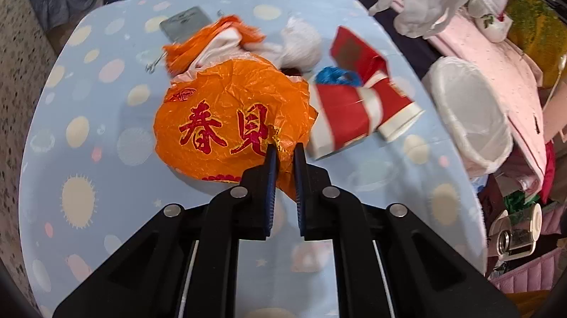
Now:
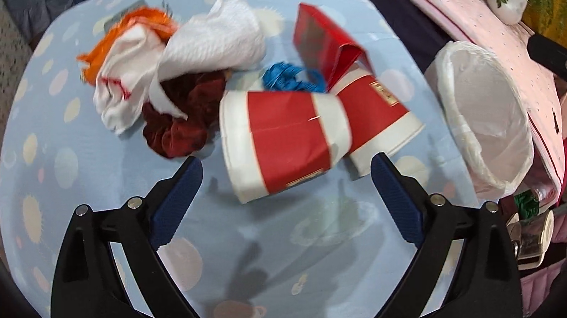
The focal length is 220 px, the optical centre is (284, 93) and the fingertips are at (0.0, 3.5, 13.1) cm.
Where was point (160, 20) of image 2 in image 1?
[246, 26]
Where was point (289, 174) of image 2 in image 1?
[347, 136]
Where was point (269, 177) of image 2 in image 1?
[337, 137]
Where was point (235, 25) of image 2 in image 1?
[308, 38]
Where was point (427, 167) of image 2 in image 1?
[427, 143]
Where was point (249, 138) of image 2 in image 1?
[323, 112]
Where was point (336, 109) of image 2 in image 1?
[372, 96]
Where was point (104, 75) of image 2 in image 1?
[199, 64]
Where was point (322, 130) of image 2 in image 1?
[365, 109]
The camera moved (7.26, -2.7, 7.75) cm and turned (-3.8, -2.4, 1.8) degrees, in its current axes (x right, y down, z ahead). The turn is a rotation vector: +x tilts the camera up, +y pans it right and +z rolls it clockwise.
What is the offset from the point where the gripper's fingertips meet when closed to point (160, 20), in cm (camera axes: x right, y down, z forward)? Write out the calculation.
Same point in image 1: (246, 26)
Lens distortion: too large to triangulate
Depth by eye ≈ 16.4 cm
Right of the camera ≈ -11.0 cm
Down from the camera ≈ -6.5 cm
Offset = (right, down, depth) - fingertips = (-11.0, -6.5, 16.4) - (0.0, 3.5, 13.1) = (-11.0, -10.0, 3.3) cm
Is that point where the fingertips would close? no
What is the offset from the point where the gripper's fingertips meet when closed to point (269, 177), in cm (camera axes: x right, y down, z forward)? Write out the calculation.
Same point in image 1: (337, 137)
Lens distortion: small
Corrected for the turn = (337, 137) rotated by (3.8, 2.4, -1.8) degrees = (347, 121)
Disparity in x = 347 - 269 = 78 px
Pixels from centre = 347 - 284 = 63 px
Depth = (focal length × move right - pixels from centre × move ahead) / disparity = (220 × 7.26 - 63 × 7.75) / 78 = (1597.2 - 488.25) / 78 = 1108.95 / 78 = 14.2 cm
Right of the camera ≈ -1.1 cm
Down from the camera ≈ 5.7 cm
Offset = (right, down, depth) - fingertips = (-1.1, 5.7, 14.2) - (0.0, 3.5, 13.1) = (-1.1, 2.2, 1.1) cm
Is that point where the fingertips would close? no
